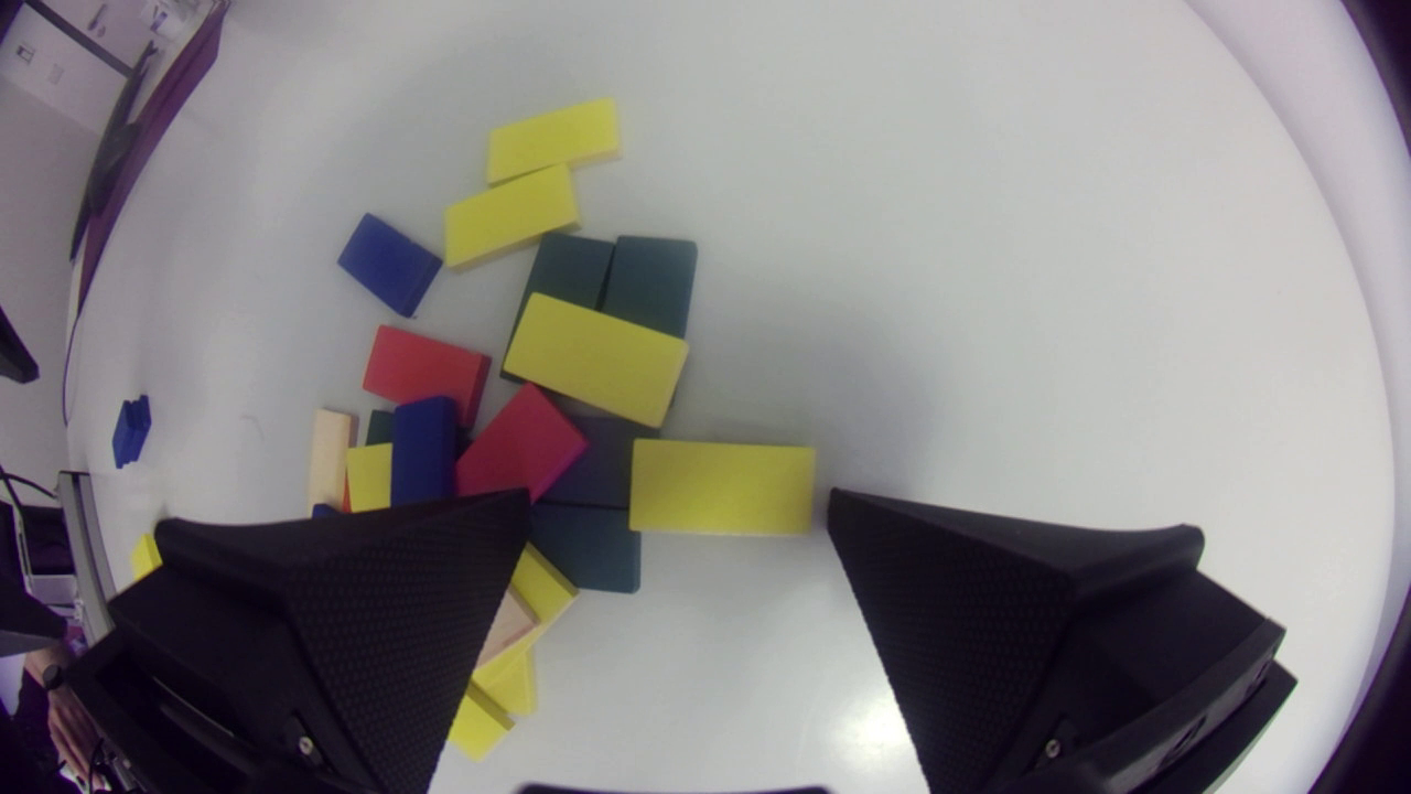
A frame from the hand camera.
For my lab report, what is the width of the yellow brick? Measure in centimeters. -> 2.1 centimetres.
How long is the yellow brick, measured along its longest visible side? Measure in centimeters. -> 4.2 centimetres.
